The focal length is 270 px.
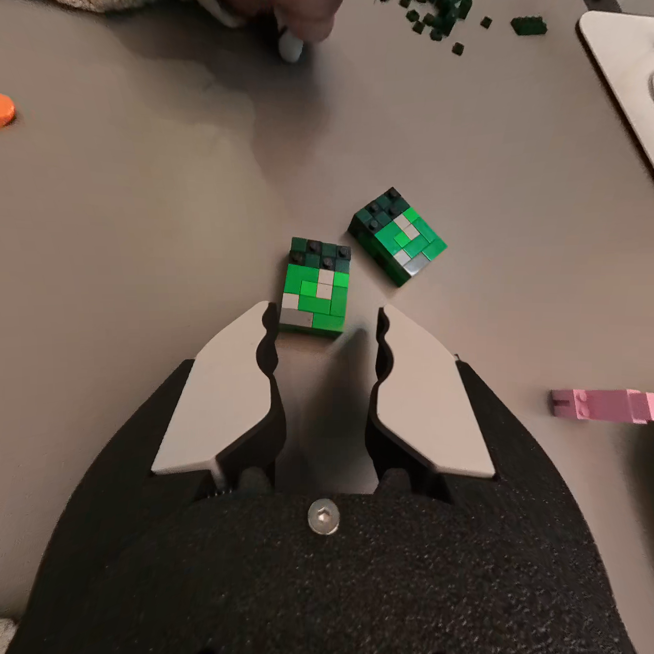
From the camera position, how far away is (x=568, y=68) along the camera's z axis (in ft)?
0.816

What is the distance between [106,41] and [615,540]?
1.374 feet

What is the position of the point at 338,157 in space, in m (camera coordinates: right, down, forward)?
(0.008, -0.112, 0.182)

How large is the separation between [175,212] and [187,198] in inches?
0.43

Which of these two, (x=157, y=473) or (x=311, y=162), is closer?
(x=157, y=473)

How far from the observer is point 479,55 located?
232 millimetres

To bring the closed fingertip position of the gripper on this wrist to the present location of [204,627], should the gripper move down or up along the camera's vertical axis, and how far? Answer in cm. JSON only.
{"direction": "down", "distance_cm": 5.1}

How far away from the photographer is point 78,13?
0.174 metres

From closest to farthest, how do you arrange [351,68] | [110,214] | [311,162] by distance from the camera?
[110,214] < [311,162] < [351,68]

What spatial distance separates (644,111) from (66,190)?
45.0cm

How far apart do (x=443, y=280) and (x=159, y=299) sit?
16.3 cm

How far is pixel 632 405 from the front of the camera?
0.134m

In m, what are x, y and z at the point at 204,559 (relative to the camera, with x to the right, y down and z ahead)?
(-0.020, 0.037, 0.044)

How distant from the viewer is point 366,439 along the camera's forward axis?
0.080 metres

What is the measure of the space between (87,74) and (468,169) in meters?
0.251

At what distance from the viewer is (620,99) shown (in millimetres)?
243

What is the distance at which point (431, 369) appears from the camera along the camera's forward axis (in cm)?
8.8

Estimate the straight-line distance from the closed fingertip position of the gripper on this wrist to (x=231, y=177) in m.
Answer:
0.101

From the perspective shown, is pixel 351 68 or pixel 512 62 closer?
pixel 351 68

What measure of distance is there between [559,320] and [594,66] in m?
0.270

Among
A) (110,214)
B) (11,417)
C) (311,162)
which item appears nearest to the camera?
(11,417)

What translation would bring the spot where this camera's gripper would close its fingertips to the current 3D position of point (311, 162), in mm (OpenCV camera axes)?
(-10, -96, 34)

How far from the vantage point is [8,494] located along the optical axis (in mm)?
112

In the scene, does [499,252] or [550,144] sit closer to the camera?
[499,252]

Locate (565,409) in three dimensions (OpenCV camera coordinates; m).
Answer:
(0.136, 0.047, 0.156)

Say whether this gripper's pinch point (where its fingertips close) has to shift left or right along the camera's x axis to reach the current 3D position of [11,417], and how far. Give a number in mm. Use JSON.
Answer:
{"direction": "left", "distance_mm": 136}

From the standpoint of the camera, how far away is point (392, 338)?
10.1cm
